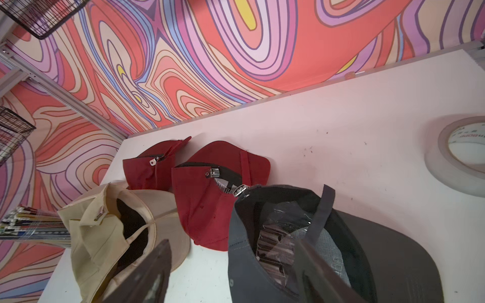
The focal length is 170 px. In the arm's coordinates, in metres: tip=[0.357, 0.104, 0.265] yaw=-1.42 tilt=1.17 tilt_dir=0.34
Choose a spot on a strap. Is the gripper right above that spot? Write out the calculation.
Strap: pixel (324, 203)
Going straight down, the gripper lands at: (297, 278)
Gap right in the image ≈ 0.064 m
Gap up in the image ≈ 0.074 m
Image right, in the arm's axes = (cos(yaw), sin(yaw)) = (cos(-1.42), sin(-1.42)) = (0.150, -0.989)
Image up, in the arm's axes = (-sin(yaw), cos(yaw)) = (0.989, 0.150)
Move = gap right * image right + gap up * image up = 0.064 * (0.150, -0.989) + 0.074 * (0.989, 0.150) = (0.083, -0.052) m
Goal = tip + move = (0.357, 0.104) + (0.083, -0.052) = (0.440, 0.052) m
Distance to move = sqrt(0.083^2 + (-0.052)^2) = 0.098 m
Lined up (within 0.02 m)? 0.098 >= 0.02, so no
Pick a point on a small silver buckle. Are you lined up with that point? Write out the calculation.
Small silver buckle: pixel (213, 174)
Going straight down, the gripper lands at: (297, 278)
Gap right in the image ≈ -0.138 m
Gap up in the image ≈ 0.180 m
Image right, in the arm's axes = (cos(yaw), sin(yaw)) = (cos(-1.42), sin(-1.42)) = (0.150, -0.989)
Image up, in the arm's axes = (-sin(yaw), cos(yaw)) = (0.989, 0.150)
Move = gap right * image right + gap up * image up = -0.138 * (0.150, -0.989) + 0.180 * (0.989, 0.150) = (0.157, 0.163) m
Goal = tip + move = (0.357, 0.104) + (0.157, 0.163) = (0.514, 0.267) m
Distance to move = sqrt(0.157^2 + 0.163^2) = 0.226 m
Lined up (within 0.02 m)? 0.226 >= 0.02, so no
